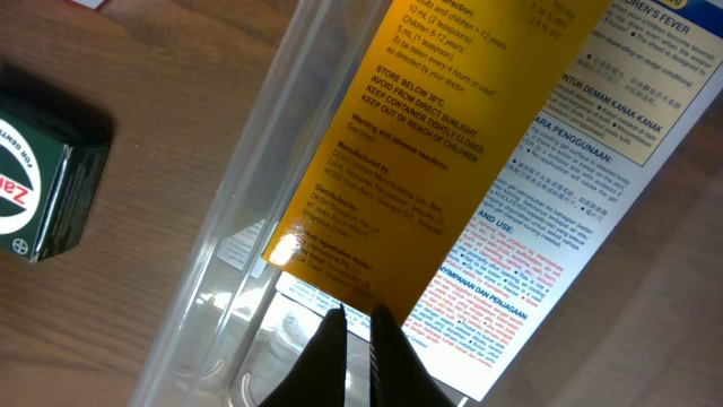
Prompt: How far forward, along the gripper's axis, is the small dark green cardboard box near (53, 156) from the tips of the jaws? A rough figure will do.
Response: 0.08 m

Prompt: In the left-right direction, how far is the small dark green cardboard box near (53, 156) from the fingers? A rough figure will do.
Response: left: 0.14 m

